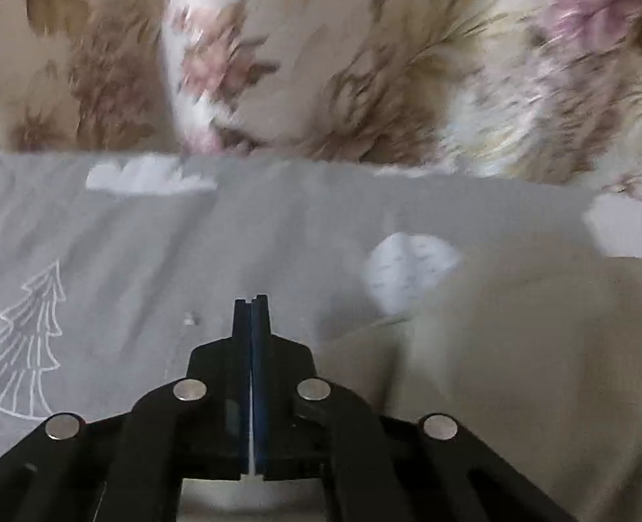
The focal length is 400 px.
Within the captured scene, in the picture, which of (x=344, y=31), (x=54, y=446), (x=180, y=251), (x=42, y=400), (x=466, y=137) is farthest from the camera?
(x=466, y=137)

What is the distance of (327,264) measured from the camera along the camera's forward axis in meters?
0.192

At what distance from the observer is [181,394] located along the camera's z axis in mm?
77

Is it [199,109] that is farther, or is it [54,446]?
[199,109]

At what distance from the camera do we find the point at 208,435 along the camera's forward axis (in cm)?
7.2

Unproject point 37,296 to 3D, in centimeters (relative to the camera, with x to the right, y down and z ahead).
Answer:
(-13.2, 2.1, 15.7)

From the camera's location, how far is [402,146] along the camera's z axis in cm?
37.2

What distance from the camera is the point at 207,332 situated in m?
0.163

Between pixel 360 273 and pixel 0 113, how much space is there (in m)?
0.261

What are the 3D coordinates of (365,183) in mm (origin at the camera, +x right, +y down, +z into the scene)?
(26, -43, 226)

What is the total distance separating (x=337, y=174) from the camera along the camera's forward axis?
22.8 cm

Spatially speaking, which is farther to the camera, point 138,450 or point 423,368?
point 423,368

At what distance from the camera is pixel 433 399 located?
0.145m

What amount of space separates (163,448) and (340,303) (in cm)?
12.4

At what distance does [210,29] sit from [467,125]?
24.9cm

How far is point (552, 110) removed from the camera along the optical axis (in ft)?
0.887

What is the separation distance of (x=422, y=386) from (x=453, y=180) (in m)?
0.140

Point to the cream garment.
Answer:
(543, 381)
